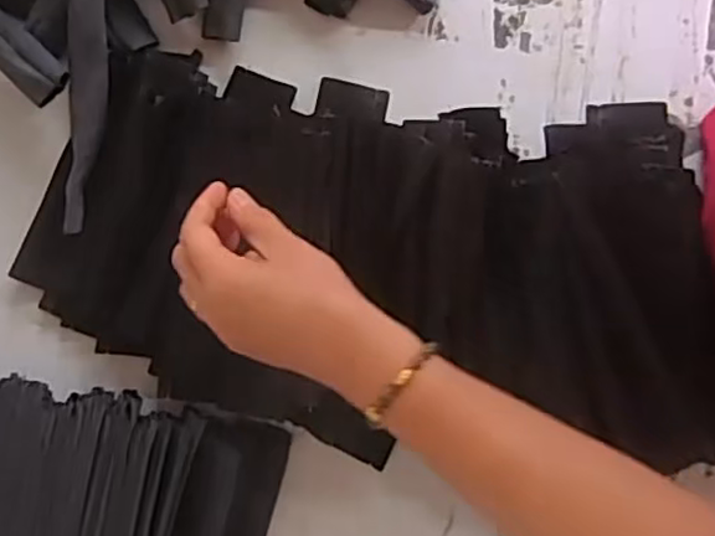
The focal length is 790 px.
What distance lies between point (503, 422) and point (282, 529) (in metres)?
0.25

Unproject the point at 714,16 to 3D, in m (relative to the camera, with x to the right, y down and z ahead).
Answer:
(0.270, -0.196, 0.635)

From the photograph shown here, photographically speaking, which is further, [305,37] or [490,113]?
[305,37]

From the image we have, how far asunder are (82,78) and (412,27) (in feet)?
0.85

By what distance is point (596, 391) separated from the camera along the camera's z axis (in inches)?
20.08

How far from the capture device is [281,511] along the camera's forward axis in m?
0.59

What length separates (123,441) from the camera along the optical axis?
1.781ft

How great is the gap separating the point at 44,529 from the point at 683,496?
388mm

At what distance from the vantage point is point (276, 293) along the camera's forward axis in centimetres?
41.8

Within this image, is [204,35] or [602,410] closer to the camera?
[602,410]

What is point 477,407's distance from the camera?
0.41 m

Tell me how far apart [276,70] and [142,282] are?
19.1 centimetres

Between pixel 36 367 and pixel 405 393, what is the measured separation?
313 millimetres

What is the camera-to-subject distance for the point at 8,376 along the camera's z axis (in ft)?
1.87

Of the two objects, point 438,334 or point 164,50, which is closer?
point 438,334

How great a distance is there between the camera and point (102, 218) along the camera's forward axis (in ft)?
1.86

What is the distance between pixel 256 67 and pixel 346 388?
281mm

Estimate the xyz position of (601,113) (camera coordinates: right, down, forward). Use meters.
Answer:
(0.173, -0.114, 0.596)

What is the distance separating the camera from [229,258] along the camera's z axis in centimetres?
42.6

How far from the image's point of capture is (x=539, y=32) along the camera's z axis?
0.62 m

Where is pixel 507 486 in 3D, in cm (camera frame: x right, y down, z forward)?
(6.4, 9.6, 39.0)
